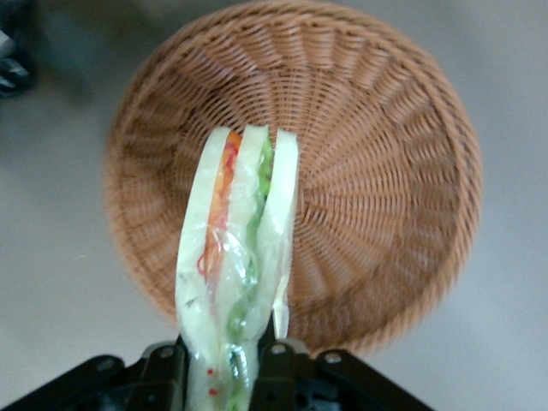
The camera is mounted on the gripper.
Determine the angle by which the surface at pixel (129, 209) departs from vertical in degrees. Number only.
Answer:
40
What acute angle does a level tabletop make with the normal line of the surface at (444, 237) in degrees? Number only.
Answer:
28
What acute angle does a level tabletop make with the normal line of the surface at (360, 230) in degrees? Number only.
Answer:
88
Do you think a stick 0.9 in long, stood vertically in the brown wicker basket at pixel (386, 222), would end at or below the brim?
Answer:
Yes
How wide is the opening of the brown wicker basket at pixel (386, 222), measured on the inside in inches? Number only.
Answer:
10.5
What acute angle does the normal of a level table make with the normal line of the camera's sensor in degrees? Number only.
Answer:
18
